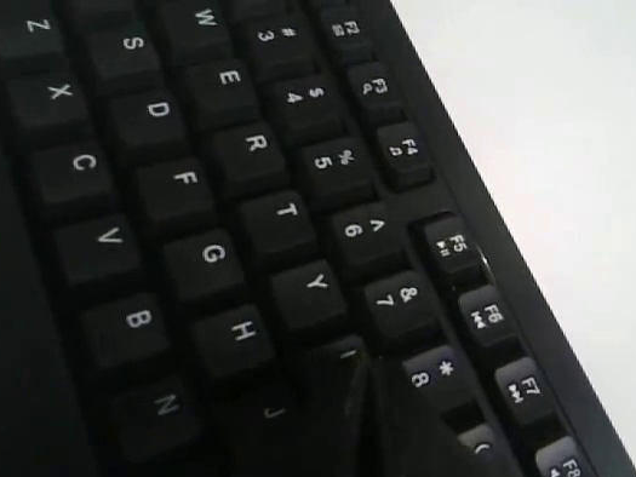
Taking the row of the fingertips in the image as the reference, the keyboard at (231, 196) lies above it.
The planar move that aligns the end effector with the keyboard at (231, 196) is 1.2 in to the left and 1.6 in up.
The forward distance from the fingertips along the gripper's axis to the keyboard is 1.4 in.
